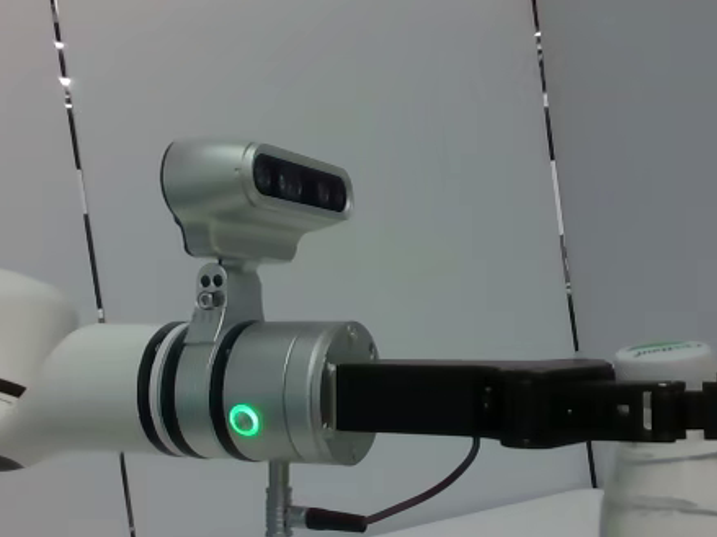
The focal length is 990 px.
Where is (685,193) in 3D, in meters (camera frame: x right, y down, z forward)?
(0.233, -0.053, 0.707)

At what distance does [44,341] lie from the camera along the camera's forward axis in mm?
446

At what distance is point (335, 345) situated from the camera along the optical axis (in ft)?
1.218

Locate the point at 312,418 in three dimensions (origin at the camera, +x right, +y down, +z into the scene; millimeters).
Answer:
(-17, 55, 360)

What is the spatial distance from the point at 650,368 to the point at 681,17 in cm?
42.4

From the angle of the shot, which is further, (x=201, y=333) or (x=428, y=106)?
(x=428, y=106)

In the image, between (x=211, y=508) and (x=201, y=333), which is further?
(x=211, y=508)

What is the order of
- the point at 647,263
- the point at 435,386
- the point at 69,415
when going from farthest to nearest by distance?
the point at 647,263
the point at 69,415
the point at 435,386

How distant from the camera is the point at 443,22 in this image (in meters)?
0.843

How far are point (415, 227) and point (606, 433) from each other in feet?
1.668

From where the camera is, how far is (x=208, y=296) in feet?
1.301

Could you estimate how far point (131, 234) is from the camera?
770mm

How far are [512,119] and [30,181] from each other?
40.0 centimetres

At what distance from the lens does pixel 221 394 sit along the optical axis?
1.238ft

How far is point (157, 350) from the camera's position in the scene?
399 mm

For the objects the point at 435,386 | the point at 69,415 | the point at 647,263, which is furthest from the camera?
the point at 647,263

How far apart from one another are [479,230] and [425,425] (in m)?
0.514

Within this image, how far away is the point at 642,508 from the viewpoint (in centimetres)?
34.0

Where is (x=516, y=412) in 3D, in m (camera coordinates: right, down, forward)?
(0.055, 0.050, 0.339)

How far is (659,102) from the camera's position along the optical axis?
0.722 meters

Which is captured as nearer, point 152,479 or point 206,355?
point 206,355

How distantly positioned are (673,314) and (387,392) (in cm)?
44.3

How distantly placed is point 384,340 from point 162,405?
452 mm
